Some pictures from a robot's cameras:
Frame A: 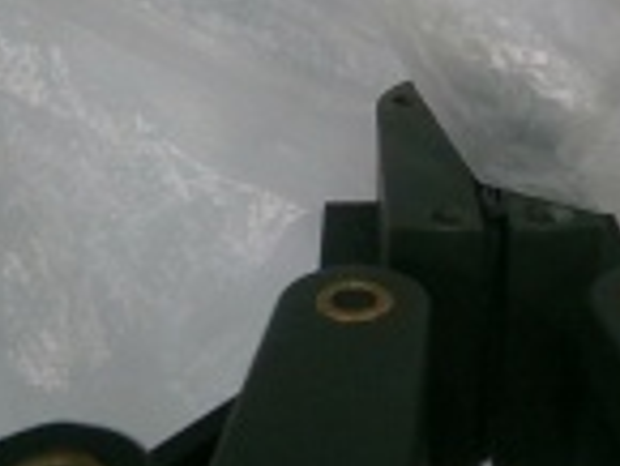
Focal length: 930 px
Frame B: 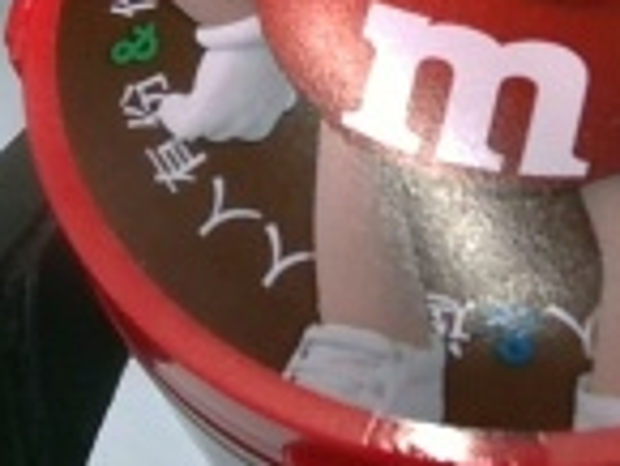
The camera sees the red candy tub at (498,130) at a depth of 6 centimeters.
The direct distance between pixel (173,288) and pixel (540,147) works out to 3 centimeters.
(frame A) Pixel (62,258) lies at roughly 12 centimeters from the camera.
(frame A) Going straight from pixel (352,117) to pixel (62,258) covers 4 centimeters.
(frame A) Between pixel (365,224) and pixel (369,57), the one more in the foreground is pixel (365,224).
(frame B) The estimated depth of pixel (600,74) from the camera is 7 centimeters.
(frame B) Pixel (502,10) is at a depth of 7 centimeters.
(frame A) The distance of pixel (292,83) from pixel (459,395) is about 6 centimeters.
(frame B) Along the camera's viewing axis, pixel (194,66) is 7 centimeters out.
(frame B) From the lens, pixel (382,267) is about 6 centimeters away.
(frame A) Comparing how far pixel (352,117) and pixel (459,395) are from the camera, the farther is pixel (352,117).
